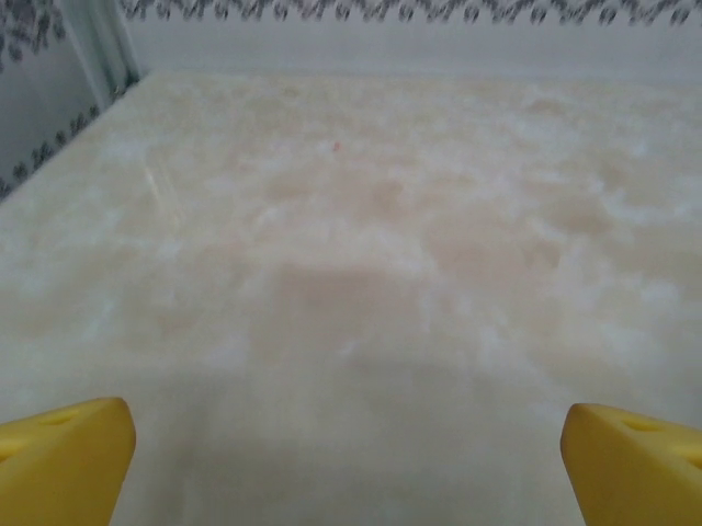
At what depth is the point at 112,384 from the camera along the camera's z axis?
176 mm

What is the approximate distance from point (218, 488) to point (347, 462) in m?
0.045

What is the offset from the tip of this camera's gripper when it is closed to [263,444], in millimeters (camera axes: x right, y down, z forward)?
(-30, 30, 63)

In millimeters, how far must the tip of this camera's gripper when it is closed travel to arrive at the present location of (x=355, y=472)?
66

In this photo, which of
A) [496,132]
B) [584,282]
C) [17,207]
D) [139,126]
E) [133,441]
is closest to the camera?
[133,441]

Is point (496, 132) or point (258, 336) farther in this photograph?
point (496, 132)

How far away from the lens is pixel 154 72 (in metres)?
0.422

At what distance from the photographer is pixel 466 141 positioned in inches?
12.17

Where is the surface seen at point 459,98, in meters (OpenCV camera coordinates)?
(0.097, -0.142, 0.363)

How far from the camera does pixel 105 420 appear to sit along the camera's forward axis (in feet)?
0.279

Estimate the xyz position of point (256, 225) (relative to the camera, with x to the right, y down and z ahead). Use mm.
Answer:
(-50, -24, 248)

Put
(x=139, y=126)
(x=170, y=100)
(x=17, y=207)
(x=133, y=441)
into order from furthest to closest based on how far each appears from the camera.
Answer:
(x=170, y=100) → (x=139, y=126) → (x=17, y=207) → (x=133, y=441)

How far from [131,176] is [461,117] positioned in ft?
0.807

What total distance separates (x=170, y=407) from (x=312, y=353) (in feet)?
0.195

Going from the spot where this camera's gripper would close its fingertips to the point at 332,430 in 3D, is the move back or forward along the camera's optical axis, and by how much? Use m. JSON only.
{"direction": "forward", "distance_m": 0.066}

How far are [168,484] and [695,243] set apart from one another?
0.274 m

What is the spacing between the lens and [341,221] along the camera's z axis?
248mm

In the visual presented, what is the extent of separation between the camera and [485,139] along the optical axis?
0.311m

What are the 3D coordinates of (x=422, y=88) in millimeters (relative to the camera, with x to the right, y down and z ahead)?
(70, -157, 378)

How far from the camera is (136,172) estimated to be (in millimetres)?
292

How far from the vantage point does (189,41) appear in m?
0.441

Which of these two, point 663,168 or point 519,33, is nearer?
point 663,168

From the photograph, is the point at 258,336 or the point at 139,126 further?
the point at 139,126

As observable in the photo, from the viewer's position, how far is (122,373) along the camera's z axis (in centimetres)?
17.9

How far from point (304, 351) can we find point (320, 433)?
37 mm

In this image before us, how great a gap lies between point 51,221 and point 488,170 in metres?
0.273

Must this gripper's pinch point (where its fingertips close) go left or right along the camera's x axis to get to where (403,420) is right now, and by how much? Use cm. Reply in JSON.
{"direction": "right", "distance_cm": 2.1}
